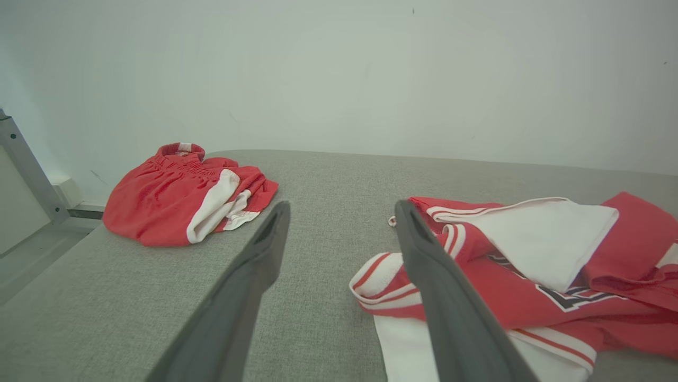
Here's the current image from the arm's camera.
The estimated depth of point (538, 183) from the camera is 0.381 m.
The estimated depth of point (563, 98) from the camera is 0.565 m.
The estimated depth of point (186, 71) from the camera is 0.584 m.
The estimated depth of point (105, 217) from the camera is 0.303 m.
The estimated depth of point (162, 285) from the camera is 0.225 m.
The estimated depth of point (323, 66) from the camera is 0.566 m.
